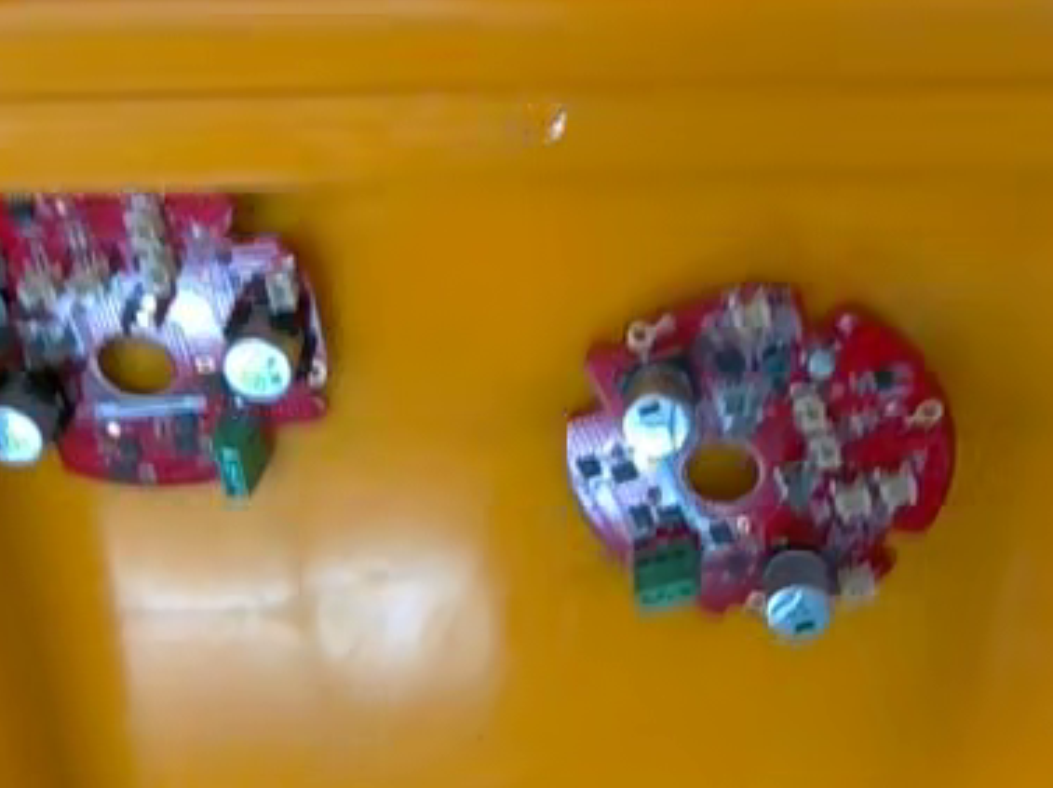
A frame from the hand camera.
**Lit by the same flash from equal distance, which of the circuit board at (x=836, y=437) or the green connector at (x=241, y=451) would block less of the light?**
The green connector.

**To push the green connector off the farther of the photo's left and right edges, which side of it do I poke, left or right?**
Left.

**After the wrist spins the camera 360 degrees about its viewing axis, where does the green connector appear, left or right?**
Left.

